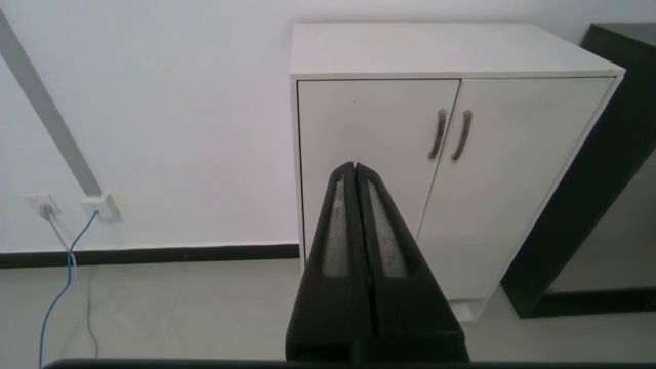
Query: I need to know: is the point at (32, 355) nearer the camera than the point at (219, 76) is?
A) Yes
B) No
Result: B) No
Query: Given the point at (536, 96) and the point at (605, 347), return the one farther from the camera.
A) the point at (536, 96)
B) the point at (605, 347)
Result: B) the point at (605, 347)
Query: Assess if the point at (478, 346) is at a larger distance from the camera than the point at (431, 148).
A) No
B) Yes
Result: B) Yes
Query: What depth does the camera see the point at (39, 152) at?
A) 42.3 cm
B) 63.9 cm
C) 96.5 cm
D) 145.8 cm
Result: C) 96.5 cm
Query: Distance of the point at (219, 76) relative to the point at (431, 148)?
A) 89.5 cm
B) 144.2 cm
C) 232.5 cm
D) 55.5 cm
Result: D) 55.5 cm
